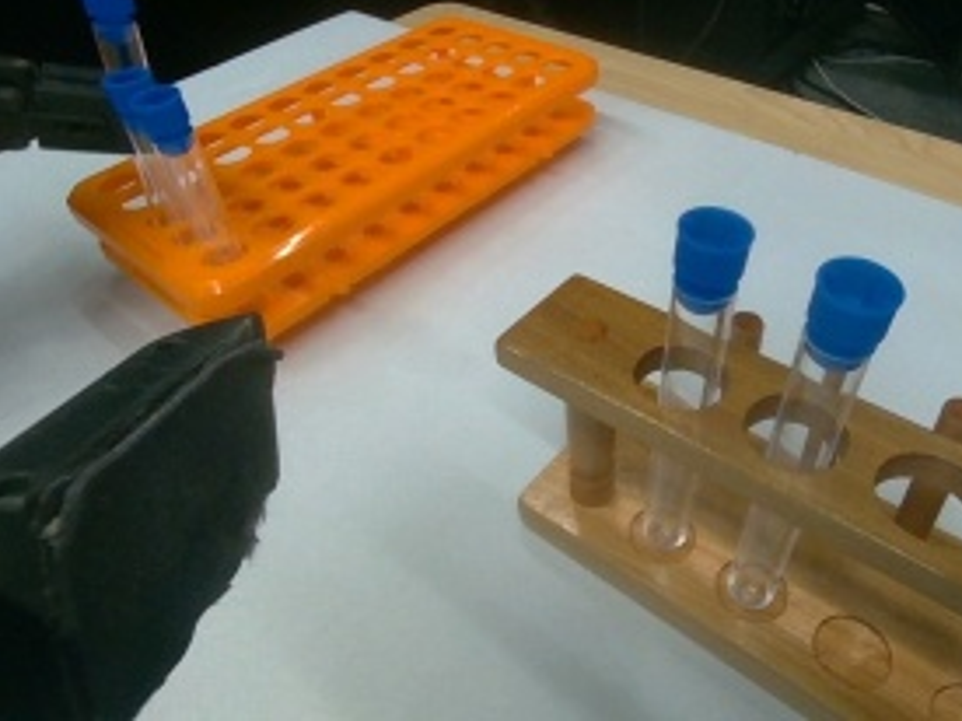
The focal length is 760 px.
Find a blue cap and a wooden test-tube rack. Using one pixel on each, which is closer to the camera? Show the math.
Blue cap: at (711, 239), depth ≈ 16.5 cm
Wooden test-tube rack: at (925, 624), depth ≈ 20.4 cm
Compare the depths: 16.5 < 20.4
Closer: blue cap
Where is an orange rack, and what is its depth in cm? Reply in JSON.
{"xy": [358, 159], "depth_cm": 34.5}
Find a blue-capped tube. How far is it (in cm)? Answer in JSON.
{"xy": [858, 299], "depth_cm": 14.9}
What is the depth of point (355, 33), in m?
0.588
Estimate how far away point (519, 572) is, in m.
0.240
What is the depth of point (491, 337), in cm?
32.1
